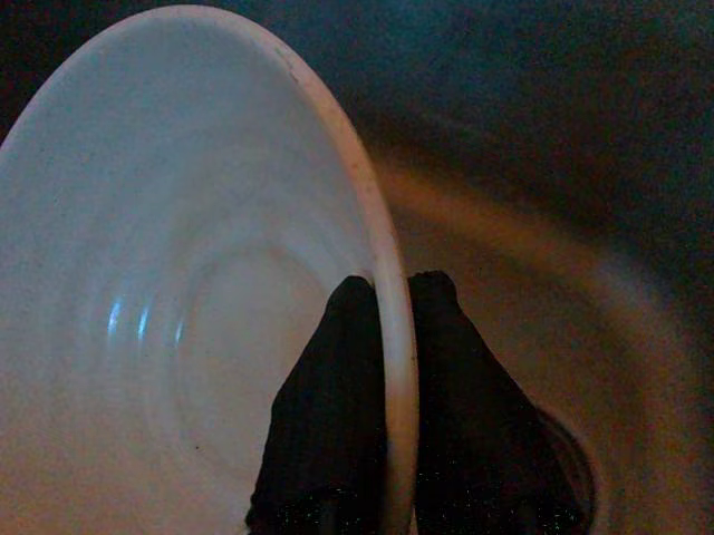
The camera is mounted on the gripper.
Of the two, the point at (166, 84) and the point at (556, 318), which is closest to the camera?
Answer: the point at (166, 84)
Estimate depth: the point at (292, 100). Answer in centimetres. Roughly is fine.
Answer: 9 centimetres
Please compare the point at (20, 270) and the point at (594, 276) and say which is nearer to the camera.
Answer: the point at (20, 270)
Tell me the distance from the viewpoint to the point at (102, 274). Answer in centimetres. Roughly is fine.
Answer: 15 centimetres
